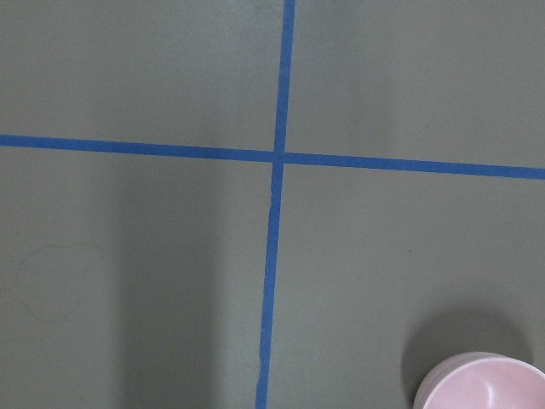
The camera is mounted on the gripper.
Q1. camera to the spot at (441, 31) distance pls
No need to be exact. Tell me briefly.
A1. In this image, the depth of the spot at (441, 31) is roughly 14 in.

Q2. How far away from the viewer does the spot at (458, 16) sit? No need to be exact. Tell me briefly.
A2. Looking through the camera, the spot at (458, 16) is about 14 in away.

Q3. How far is the spot at (497, 295) from where the picture was taken? No need to be exact. Tell me briefly.
A3. The spot at (497, 295) lies at roughly 14 in from the camera.

Q4. The spot at (442, 61): more than 26 in from the lens or not? Write 1 for yes and 0 for no.
A4. 0

